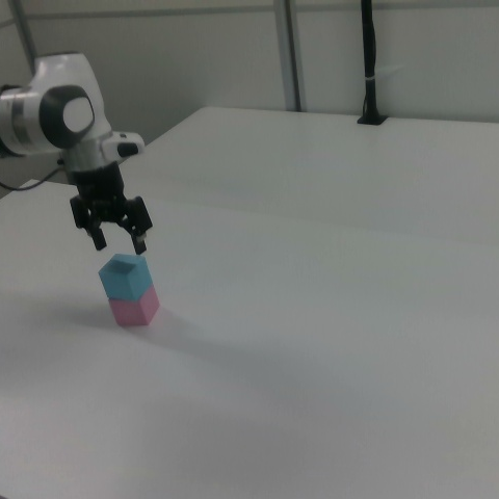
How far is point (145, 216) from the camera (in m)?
1.065
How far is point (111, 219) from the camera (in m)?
1.071
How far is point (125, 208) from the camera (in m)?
1.075
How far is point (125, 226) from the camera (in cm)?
106.8
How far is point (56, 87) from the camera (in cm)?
90.6
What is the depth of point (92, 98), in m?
0.976
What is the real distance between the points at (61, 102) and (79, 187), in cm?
18.4
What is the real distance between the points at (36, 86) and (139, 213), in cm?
25.7
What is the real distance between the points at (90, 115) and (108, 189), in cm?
13.5
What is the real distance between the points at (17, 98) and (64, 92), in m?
0.066
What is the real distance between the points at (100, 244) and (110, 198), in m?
0.121
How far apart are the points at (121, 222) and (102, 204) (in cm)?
4.7
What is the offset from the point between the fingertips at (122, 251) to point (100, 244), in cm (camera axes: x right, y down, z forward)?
-4.3, -1.1, 1.3
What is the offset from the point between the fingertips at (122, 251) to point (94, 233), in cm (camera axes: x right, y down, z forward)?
-5.0, -3.2, 0.0
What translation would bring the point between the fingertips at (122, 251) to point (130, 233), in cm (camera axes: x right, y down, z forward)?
2.7, -3.0, -5.2
